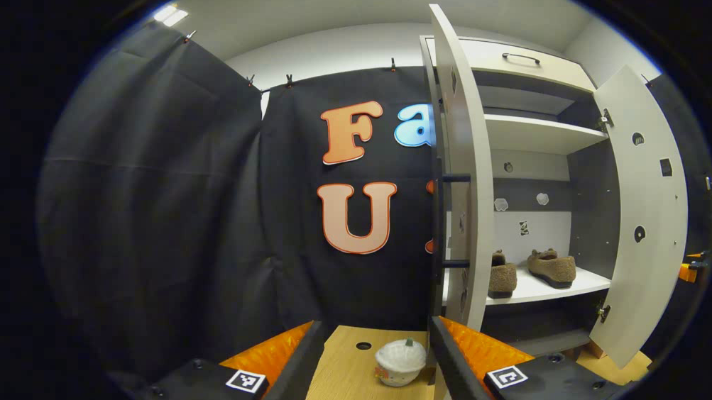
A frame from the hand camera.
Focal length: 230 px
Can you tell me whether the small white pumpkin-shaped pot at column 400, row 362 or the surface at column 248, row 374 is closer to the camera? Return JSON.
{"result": "surface at column 248, row 374"}
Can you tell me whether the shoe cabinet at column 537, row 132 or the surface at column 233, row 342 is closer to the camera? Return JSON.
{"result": "shoe cabinet at column 537, row 132"}
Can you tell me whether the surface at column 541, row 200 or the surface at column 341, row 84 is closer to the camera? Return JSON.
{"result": "surface at column 541, row 200"}
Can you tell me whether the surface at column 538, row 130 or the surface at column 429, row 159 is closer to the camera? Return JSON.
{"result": "surface at column 538, row 130"}
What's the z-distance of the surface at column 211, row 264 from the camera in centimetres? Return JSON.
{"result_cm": 71.4}
